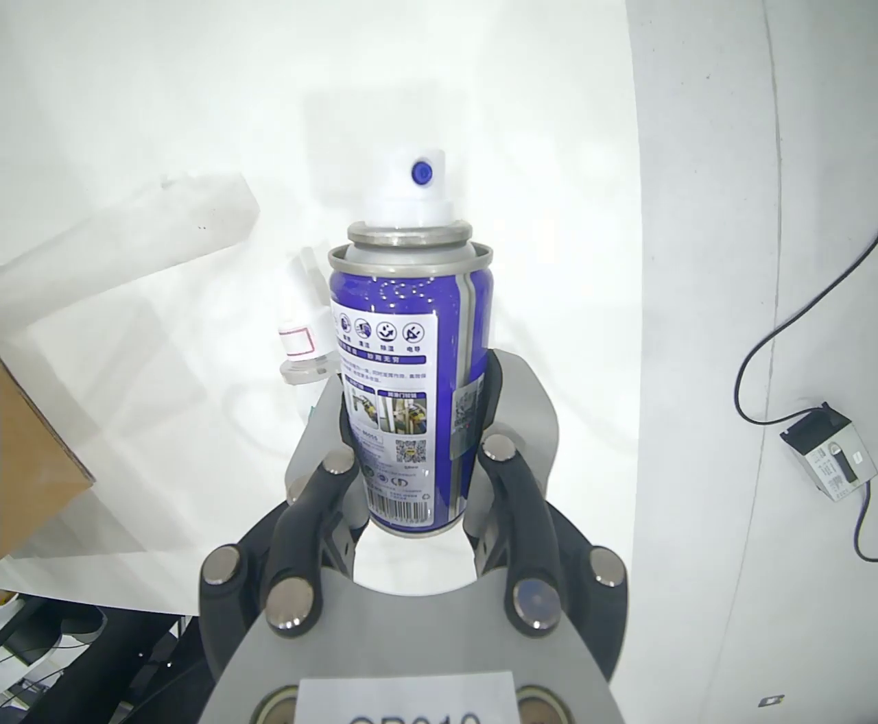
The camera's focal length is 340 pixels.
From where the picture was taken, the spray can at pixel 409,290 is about 7.2 cm away.
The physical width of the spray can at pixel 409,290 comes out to 3.9 cm.
